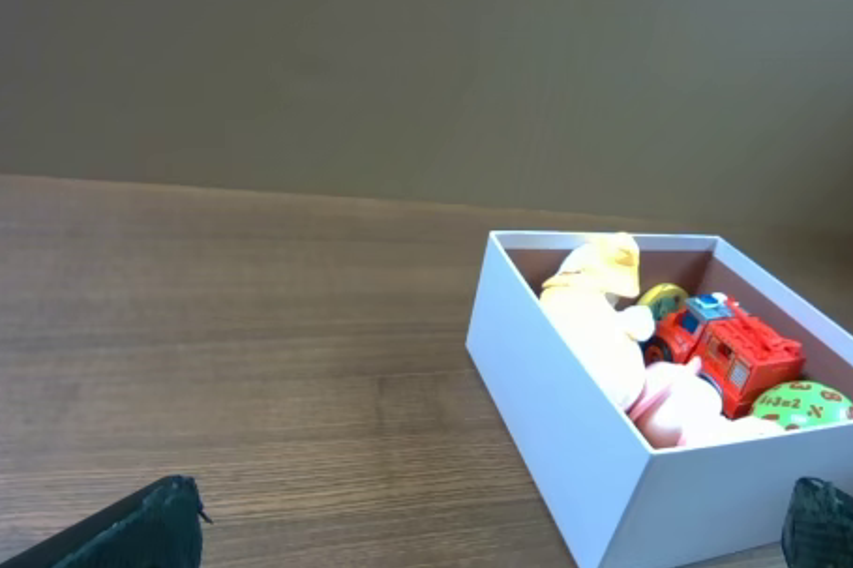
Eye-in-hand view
- the green ball lateral offset from the jaws: Right by 168 mm.
- the green ball approach depth from the jaw tips: 202 mm.
